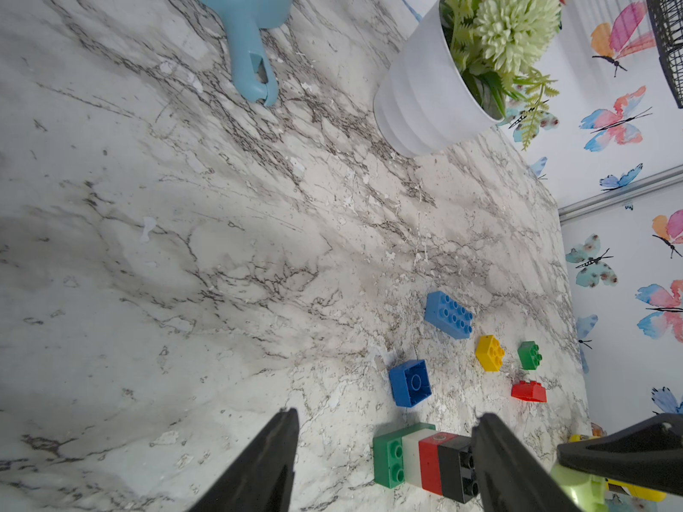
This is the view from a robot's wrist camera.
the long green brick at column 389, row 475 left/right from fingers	5 millimetres to the right
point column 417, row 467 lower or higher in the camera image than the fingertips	lower
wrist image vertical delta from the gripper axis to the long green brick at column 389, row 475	159 millimetres down
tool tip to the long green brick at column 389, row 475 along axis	70 millimetres
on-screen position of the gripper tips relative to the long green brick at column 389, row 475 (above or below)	above
